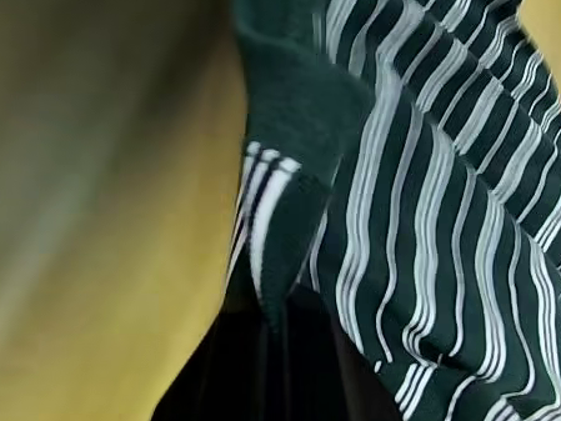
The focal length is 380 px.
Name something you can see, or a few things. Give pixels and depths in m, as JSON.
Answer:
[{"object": "striped cloth", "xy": [455, 246], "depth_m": 0.194}]

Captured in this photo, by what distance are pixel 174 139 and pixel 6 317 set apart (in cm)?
8.6

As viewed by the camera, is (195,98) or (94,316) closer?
(94,316)

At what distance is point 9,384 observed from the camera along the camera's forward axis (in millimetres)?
114

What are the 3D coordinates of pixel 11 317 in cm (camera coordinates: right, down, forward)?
(-8.6, 3.5, 11.8)

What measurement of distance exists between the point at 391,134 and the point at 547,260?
134 millimetres

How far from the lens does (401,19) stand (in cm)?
21.0

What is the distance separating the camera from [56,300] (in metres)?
0.125

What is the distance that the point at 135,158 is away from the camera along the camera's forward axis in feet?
0.485

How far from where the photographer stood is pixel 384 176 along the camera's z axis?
7.16 inches

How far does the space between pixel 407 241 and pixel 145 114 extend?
12.7 centimetres

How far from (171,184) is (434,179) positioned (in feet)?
0.430

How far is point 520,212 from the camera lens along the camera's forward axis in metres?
0.229

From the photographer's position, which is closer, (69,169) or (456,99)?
(69,169)

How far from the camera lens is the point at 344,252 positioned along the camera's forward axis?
162 mm

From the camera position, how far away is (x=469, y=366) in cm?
17.3

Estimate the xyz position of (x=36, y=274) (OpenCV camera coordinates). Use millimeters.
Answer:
(-81, 21, 124)

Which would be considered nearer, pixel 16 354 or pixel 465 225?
pixel 16 354
